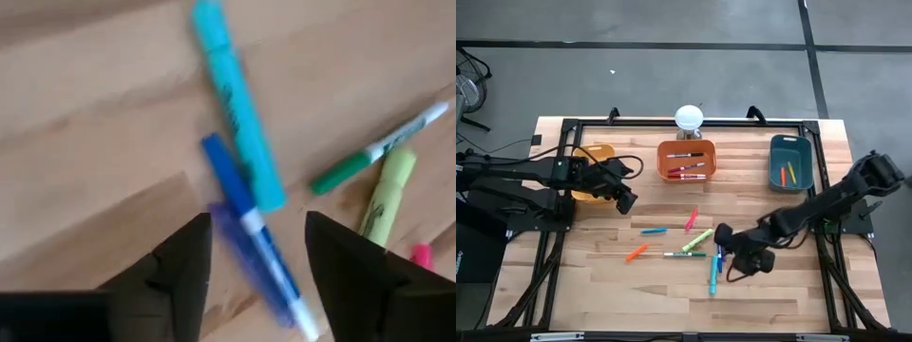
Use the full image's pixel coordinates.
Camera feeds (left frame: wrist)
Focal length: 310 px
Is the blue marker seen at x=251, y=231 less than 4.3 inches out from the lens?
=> No
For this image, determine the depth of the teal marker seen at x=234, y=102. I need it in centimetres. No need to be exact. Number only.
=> 17
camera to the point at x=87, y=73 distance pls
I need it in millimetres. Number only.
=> 160
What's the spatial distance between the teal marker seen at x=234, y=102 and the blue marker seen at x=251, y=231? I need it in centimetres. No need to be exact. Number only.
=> 7
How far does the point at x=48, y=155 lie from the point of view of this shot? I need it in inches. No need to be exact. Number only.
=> 6
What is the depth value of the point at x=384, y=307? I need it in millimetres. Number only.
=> 60
